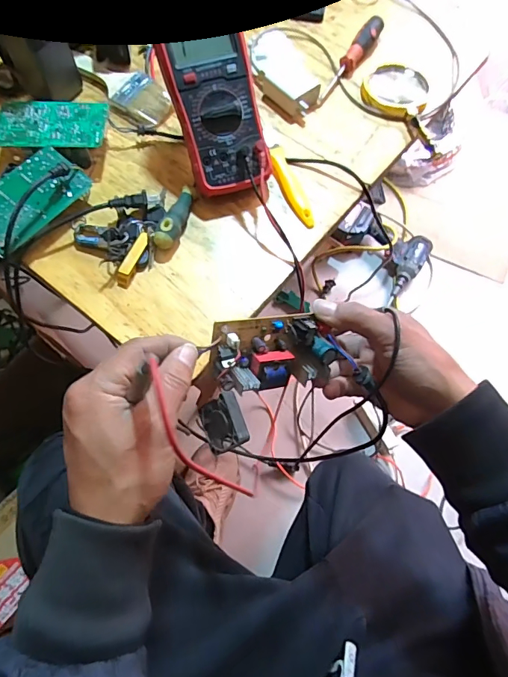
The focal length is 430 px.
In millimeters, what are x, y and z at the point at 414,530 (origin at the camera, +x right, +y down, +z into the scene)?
(204, 243, 546)

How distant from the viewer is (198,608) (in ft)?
1.292

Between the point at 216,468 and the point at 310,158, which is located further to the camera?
the point at 216,468

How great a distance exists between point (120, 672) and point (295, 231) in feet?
1.367

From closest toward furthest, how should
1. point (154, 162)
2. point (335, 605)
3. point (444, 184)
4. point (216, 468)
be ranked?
point (335, 605) → point (154, 162) → point (216, 468) → point (444, 184)

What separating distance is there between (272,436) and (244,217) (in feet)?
1.874

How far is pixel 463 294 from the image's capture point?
1173 mm

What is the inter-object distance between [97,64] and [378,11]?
41.0 centimetres

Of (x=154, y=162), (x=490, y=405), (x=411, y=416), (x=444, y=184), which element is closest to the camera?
(x=490, y=405)

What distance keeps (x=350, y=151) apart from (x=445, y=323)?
0.820m

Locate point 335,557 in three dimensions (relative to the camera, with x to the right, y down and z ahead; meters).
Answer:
(0.092, 0.247, 0.486)

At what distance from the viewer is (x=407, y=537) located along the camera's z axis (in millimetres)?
536

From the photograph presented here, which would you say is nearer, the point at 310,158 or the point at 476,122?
the point at 310,158

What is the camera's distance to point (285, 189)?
502 mm

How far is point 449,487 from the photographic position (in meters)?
0.338

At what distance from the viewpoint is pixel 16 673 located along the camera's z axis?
0.220 metres

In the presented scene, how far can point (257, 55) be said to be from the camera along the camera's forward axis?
0.576 m

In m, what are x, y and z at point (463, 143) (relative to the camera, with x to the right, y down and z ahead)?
(0.589, -0.549, 1.208)

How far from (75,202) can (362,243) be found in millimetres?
765

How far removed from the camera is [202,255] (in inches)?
18.66

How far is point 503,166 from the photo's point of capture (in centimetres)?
121.2

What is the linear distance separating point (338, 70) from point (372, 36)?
0.218 ft
